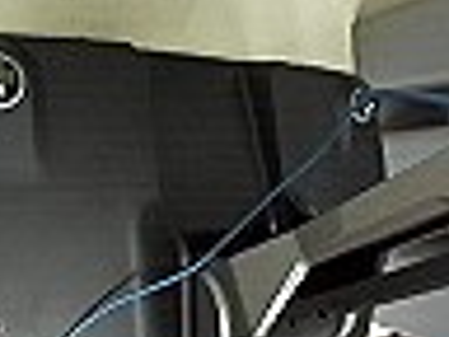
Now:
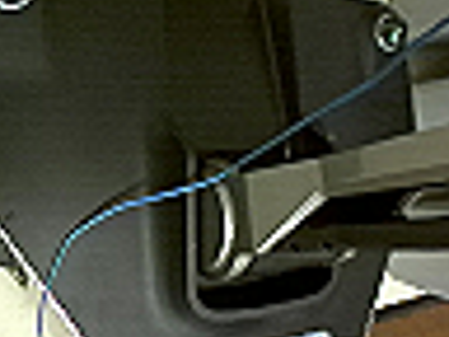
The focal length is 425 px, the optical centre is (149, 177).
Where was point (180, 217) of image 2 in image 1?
[175, 310]
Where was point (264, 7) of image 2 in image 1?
[245, 80]
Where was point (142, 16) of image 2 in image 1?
[131, 105]
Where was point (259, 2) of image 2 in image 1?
[240, 76]
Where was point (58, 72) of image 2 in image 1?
[48, 168]
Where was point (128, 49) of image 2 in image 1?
[118, 139]
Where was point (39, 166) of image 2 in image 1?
[30, 267]
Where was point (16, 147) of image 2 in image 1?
[6, 250]
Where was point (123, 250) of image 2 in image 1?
out of view
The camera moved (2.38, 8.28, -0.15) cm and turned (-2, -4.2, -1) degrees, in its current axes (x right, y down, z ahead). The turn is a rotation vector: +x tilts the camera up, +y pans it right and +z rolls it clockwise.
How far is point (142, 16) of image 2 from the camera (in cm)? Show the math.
Same point in image 1: (131, 105)
Lens distortion: small
With the camera's turn undone = (131, 105) rotated by (2, 4.2, 1) degrees = (164, 90)
Parallax in y = 90 − 16 = 74 px
Pixels from centre = 90 − 177 = -87 px
Depth = (focal length × move down − pixels from centre × move ahead) / parallax = (425 × 8.28 − (-87) × (-0.15)) / 74 = (3519 − 13.05) / 74 = 3505.95 / 74 = 47.4 cm
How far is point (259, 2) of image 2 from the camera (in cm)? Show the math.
Same point in image 1: (240, 76)
Lens distortion: small
With the camera's turn undone = (240, 76) rotated by (2, 4.2, 1) degrees = (276, 60)
Parallax in y = 60 − 2 = 58 px
Pixels from centre = 60 − 177 = -117 px
Depth = (focal length × move down − pixels from centre × move ahead) / parallax = (425 × 8.28 − (-117) × (-0.15)) / 58 = (3519 − 17.55) / 58 = 3501.45 / 58 = 60.4 cm
